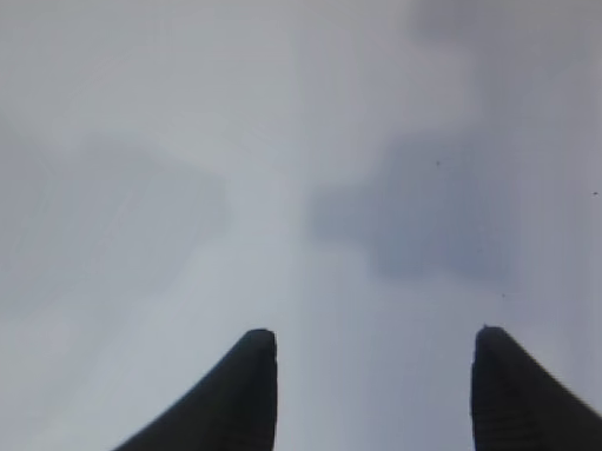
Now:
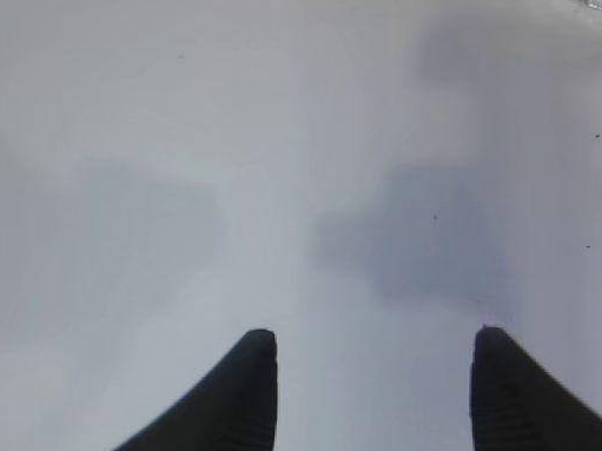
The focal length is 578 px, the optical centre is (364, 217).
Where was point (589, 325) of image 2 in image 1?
[595, 273]
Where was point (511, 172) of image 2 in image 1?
[518, 115]
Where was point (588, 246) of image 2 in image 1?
[596, 192]
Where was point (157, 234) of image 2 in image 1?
[151, 180]
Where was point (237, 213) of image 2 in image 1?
[233, 158]
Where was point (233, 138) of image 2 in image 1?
[228, 79]
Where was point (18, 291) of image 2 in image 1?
[9, 237]
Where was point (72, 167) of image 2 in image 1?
[60, 109]
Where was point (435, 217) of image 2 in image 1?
[438, 162]
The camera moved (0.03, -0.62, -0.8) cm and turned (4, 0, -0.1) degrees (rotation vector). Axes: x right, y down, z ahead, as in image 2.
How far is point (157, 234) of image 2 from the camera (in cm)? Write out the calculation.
Match in image 1: (151, 180)
Lens distortion: small
With the camera's turn undone = (151, 180) rotated by (-4, 0, 0.1) degrees = (151, 220)
Shift in y = 220 − 234 = -14 px
Pixels from centre = 220 − 217 = 3 px
Depth = (focal length × move down − pixels from centre × move ahead) / shift = (578 × (-0.62) − 3 × (-0.8)) / (-14) = (-358.36 − (-2.4)) / (-14) = -355.96 / (-14) = 25.4 cm
